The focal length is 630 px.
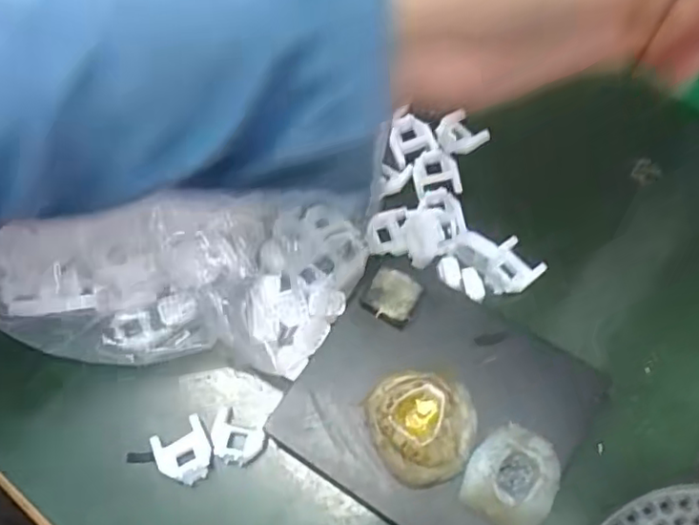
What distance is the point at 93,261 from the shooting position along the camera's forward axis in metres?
0.277

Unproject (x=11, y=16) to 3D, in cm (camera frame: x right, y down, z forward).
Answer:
(-9.5, -6.9, 17.8)

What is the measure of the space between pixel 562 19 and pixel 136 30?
12.6 centimetres

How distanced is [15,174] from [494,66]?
0.154 m

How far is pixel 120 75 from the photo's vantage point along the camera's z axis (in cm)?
18.8

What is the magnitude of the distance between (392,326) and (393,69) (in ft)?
0.370

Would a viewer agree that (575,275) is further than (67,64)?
Yes

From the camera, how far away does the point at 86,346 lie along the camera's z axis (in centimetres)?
27.3

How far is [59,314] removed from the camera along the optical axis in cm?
27.6

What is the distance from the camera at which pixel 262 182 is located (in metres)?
0.221

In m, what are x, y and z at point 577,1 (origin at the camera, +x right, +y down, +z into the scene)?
(0.066, -0.075, 0.182)

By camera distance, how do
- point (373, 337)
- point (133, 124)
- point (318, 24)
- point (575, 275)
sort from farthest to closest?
1. point (575, 275)
2. point (373, 337)
3. point (133, 124)
4. point (318, 24)

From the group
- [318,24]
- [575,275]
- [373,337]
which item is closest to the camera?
[318,24]

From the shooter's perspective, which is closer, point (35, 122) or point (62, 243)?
point (35, 122)

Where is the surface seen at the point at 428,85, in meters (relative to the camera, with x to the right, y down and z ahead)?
(0.024, -0.054, 0.192)

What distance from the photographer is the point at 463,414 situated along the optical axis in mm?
237

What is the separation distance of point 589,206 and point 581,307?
0.054 m

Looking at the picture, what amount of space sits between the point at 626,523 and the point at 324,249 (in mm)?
165

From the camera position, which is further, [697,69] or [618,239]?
[618,239]

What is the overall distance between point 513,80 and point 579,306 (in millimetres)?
124

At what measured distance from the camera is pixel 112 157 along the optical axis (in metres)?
0.202

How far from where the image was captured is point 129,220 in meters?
0.267

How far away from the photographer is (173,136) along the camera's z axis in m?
0.200
